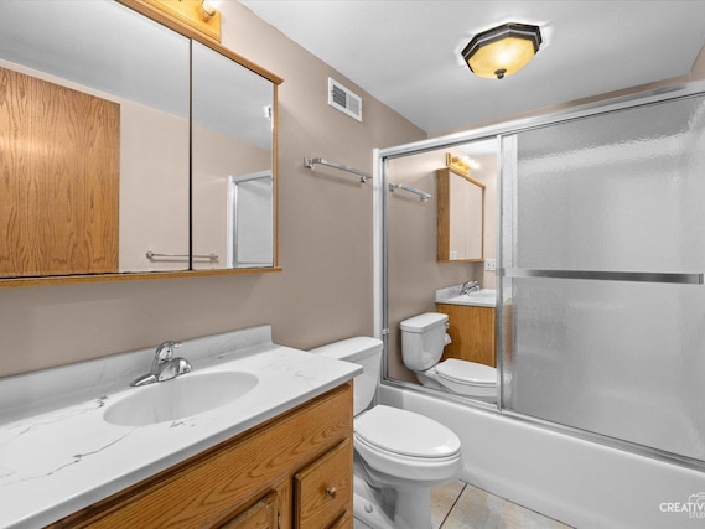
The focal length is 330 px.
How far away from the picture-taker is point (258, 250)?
1.39 meters

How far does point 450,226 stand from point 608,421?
5.05 feet

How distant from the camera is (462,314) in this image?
235 cm

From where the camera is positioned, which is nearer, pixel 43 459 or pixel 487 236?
pixel 43 459

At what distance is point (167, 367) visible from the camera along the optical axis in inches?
42.2

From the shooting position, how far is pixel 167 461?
0.65m

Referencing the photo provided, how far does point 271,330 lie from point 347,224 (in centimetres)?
77

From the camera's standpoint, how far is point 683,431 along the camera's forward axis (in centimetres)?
133

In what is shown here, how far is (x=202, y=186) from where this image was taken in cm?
122

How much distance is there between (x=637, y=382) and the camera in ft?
4.65

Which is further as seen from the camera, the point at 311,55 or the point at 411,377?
the point at 411,377

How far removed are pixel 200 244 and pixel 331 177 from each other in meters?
0.88

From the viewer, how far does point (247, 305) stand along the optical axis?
1451 mm

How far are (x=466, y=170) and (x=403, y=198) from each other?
521mm

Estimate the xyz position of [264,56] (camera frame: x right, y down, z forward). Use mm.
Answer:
(-399, -948, 1522)

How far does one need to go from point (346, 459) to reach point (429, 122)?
2.42m

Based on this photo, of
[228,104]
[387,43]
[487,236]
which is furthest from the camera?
[487,236]

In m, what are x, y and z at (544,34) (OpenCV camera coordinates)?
(0.92, -1.10, 1.57)

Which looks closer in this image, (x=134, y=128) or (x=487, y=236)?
(x=134, y=128)

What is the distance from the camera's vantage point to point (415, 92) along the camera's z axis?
2130 millimetres

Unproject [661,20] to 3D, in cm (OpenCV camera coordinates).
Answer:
(139, -110, 147)

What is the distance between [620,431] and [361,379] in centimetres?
118

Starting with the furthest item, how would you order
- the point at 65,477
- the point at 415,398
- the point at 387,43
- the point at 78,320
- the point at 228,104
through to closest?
the point at 415,398 → the point at 387,43 → the point at 228,104 → the point at 78,320 → the point at 65,477
